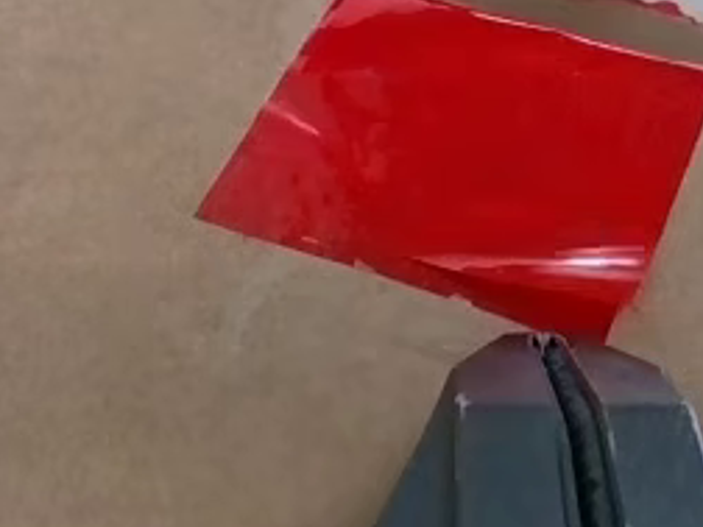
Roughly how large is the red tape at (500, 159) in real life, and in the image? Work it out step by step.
Actual size ≈ 4.6 cm
Opposite edges: (277, 87), (667, 214)
Apparent size = √((667 - 277)² + (214 - 87)²) = 410 px
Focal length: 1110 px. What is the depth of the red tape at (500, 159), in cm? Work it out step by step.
Depth = focal length × actual size / apparent size = 1110 × 4.6 / 410 = 12.5 cm
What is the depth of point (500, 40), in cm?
13.0
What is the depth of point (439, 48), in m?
0.129
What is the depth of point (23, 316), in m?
0.107
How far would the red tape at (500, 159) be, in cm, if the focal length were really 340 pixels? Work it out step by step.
Depth = focal length × actual size / apparent size = 340 × 4.6 / 410 = 3.8 cm
